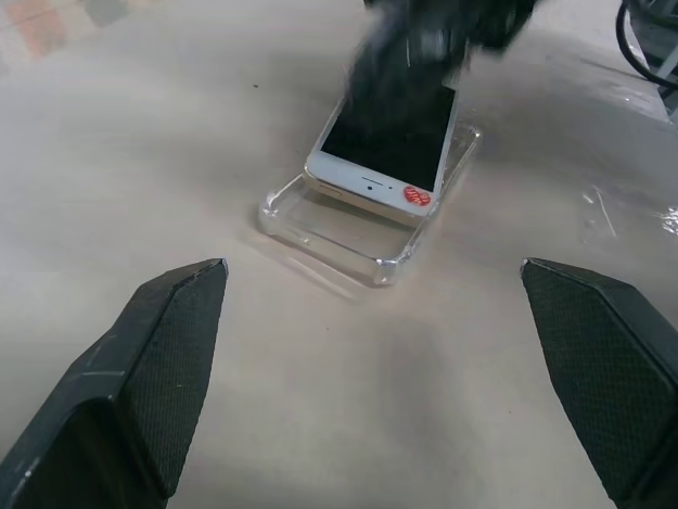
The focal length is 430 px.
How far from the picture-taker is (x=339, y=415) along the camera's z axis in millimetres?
116

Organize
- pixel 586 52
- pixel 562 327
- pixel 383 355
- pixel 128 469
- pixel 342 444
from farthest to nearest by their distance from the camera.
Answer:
pixel 586 52, pixel 383 355, pixel 342 444, pixel 562 327, pixel 128 469

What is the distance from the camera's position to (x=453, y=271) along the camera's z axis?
0.161m

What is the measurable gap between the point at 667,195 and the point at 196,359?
242 millimetres

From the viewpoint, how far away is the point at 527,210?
192 millimetres

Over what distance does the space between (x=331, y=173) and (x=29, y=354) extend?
115mm

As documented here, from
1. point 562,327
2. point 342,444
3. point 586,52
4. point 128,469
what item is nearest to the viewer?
point 128,469

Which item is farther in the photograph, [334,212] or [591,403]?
[334,212]

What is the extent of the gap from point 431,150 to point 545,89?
5.81 inches

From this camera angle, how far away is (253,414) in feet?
0.369

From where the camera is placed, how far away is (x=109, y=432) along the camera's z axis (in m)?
0.057

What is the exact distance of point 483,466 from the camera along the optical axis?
0.363ft

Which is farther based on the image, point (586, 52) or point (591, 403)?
point (586, 52)

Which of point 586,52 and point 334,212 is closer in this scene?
point 334,212

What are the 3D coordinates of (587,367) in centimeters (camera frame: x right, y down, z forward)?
(4.4, 2.0, 7.5)

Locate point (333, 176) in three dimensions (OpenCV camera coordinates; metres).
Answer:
(-0.002, -0.031, 0.170)

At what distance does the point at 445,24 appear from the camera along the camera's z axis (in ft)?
0.494

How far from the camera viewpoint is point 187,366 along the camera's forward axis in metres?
0.076

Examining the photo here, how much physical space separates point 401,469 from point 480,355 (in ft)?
0.148

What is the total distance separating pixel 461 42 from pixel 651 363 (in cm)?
13.4

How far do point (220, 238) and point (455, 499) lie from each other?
0.360 feet

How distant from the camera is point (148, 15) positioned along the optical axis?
265 millimetres

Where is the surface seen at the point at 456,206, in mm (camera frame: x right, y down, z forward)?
(51, -21, 188)
